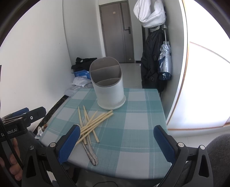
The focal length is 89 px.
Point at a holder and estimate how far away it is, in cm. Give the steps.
Position in the image: (109, 92)
Edges: (93, 87), (122, 80)
Size in the image = sqrt((122 - 93)^2 + (87 - 80)^2) = 30 px
Real size: about 10.0 cm
Depth = focal length * real size / size in the image = 89 * 10.0 / 30 = 29.7 cm
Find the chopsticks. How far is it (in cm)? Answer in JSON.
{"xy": [93, 123], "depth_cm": 28.9}
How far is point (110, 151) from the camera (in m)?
0.204
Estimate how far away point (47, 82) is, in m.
0.876
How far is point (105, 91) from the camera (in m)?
0.286
